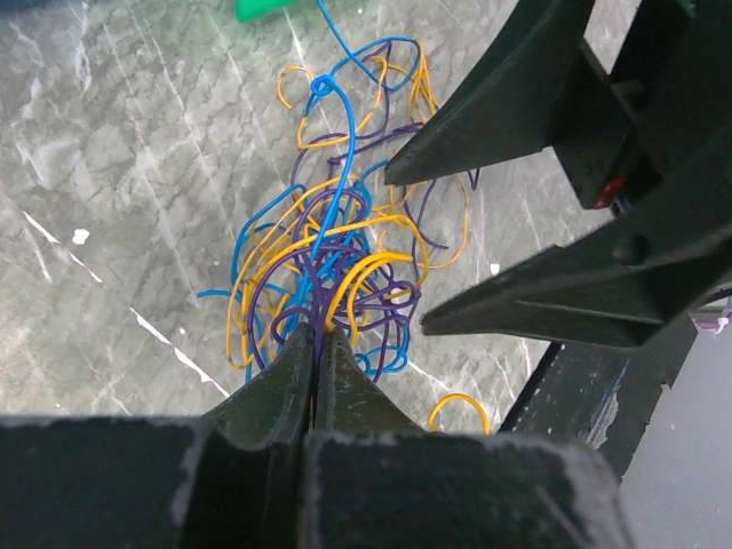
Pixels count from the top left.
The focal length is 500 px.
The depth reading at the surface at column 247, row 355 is 24.3 centimetres.
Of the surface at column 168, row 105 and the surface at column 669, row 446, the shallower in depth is the surface at column 168, row 105.
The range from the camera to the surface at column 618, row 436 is 37.9 centimetres.
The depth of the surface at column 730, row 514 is 45.6 centimetres.
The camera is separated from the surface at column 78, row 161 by 21.1 centimetres.
